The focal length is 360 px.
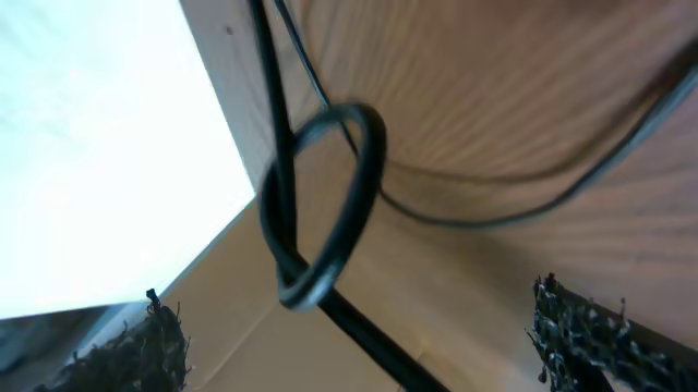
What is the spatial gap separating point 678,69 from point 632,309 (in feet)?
0.505

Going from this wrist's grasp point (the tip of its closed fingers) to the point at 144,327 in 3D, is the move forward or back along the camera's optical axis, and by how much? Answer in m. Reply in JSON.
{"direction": "back", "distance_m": 0.017}

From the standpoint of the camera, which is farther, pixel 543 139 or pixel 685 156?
pixel 543 139

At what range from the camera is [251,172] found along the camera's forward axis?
72.1 cm

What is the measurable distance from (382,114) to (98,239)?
1.387 ft

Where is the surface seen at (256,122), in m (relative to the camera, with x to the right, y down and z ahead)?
(-0.102, -0.083, 0.407)

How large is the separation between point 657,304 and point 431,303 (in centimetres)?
36.2

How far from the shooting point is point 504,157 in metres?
0.170

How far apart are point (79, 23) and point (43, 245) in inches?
10.14

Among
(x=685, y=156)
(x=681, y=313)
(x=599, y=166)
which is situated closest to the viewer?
(x=685, y=156)

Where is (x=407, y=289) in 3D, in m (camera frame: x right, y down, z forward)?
(0.096, 0.148, 0.553)

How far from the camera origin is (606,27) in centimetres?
9.9

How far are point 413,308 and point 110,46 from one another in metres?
0.589

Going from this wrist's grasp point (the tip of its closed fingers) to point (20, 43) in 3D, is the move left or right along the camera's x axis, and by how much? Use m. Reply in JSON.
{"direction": "left", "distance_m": 0.192}

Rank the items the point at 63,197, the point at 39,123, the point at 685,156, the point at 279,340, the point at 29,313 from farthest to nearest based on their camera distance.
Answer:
1. the point at 279,340
2. the point at 29,313
3. the point at 63,197
4. the point at 39,123
5. the point at 685,156

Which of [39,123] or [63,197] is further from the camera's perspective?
[63,197]

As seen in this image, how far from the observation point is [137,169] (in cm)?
40.1

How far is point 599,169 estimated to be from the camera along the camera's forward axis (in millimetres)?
137

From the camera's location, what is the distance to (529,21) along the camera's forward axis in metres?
0.112

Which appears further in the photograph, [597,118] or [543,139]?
[543,139]

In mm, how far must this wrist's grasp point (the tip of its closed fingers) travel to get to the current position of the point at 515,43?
109

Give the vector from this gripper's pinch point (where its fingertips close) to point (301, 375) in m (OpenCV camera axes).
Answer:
(-0.108, 0.407, 0.765)

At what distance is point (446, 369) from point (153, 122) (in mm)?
886

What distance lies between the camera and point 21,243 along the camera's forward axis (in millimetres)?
337

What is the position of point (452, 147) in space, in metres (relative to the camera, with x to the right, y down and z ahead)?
(0.058, -0.026, 0.192)

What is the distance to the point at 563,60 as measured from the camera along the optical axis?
114mm

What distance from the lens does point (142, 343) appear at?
76 millimetres
